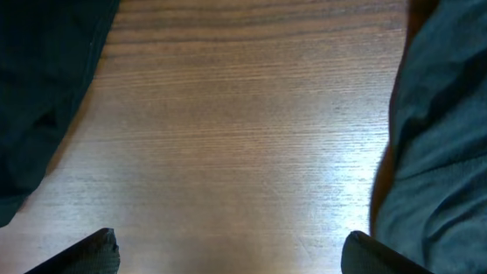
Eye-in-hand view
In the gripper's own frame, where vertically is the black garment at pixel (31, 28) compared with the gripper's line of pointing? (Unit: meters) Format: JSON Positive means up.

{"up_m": 0.060}

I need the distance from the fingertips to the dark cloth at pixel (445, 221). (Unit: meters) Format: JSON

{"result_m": 0.224}

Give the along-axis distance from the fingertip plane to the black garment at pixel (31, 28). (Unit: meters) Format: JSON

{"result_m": 0.151}

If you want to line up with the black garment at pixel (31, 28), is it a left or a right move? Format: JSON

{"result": "left"}

